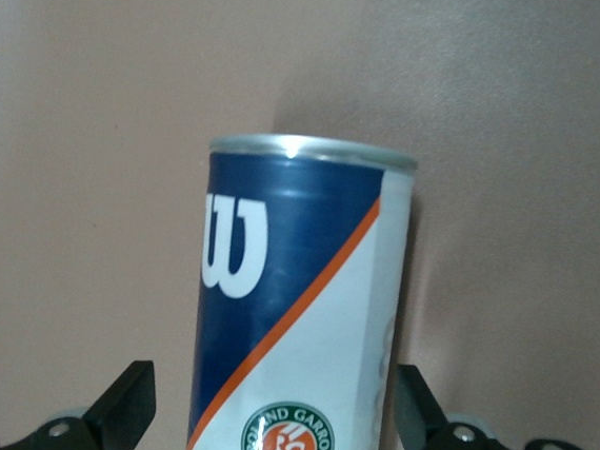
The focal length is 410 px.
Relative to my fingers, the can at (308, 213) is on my right.
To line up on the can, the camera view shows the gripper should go up.
